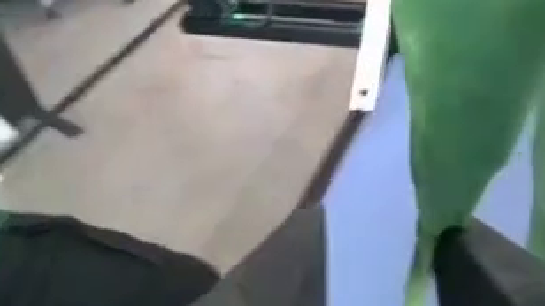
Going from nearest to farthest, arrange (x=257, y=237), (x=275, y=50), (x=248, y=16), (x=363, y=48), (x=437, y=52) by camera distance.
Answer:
(x=437, y=52) → (x=363, y=48) → (x=248, y=16) → (x=257, y=237) → (x=275, y=50)

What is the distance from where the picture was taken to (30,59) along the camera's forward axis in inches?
108.63

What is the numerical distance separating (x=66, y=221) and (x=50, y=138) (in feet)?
5.00

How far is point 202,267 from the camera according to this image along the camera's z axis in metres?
0.76

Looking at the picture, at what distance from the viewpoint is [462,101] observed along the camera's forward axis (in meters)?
0.10

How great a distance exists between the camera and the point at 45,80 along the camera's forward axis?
256.2 centimetres

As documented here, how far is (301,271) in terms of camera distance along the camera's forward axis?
7.7 centimetres

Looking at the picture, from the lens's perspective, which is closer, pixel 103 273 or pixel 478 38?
pixel 478 38

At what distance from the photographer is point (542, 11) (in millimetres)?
83

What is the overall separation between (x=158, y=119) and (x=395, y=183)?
1789 millimetres

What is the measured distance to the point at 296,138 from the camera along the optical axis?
1917mm

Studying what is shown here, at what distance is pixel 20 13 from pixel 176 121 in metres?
1.64

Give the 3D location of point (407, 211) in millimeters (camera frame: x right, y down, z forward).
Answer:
(104, 44, 432)

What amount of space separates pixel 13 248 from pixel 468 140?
0.73m

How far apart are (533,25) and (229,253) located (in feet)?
5.02

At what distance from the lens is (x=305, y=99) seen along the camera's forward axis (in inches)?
82.09

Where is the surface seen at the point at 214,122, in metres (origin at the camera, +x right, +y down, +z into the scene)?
(-0.198, -0.109, 2.073)

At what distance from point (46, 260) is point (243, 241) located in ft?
2.97

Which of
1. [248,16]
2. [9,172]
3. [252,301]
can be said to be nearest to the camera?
[252,301]

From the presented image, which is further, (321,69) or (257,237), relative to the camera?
(321,69)

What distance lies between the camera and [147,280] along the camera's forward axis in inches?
28.61

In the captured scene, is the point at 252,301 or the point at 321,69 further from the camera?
the point at 321,69

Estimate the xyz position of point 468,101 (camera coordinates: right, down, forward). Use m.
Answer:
(0.033, -0.009, 0.094)
